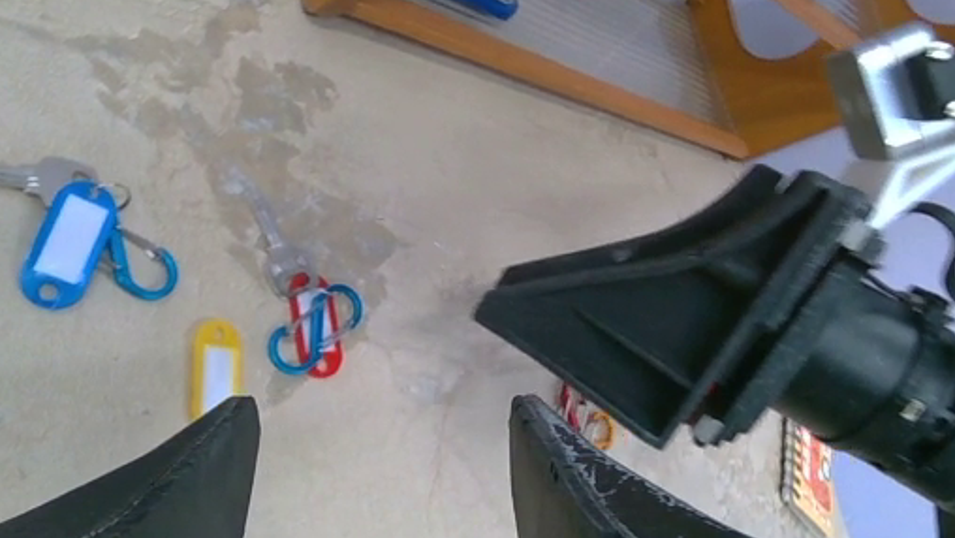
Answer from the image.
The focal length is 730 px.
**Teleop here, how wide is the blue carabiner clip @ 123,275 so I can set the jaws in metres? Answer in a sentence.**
The breadth of the blue carabiner clip @ 123,275 is about 0.027 m.

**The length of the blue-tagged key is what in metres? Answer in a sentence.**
The length of the blue-tagged key is about 0.047 m.

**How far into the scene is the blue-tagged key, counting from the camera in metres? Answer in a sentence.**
In this image, the depth of the blue-tagged key is roughly 0.264 m.

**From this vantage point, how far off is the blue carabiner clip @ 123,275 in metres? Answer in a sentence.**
The image puts the blue carabiner clip @ 123,275 at a depth of 0.275 m.

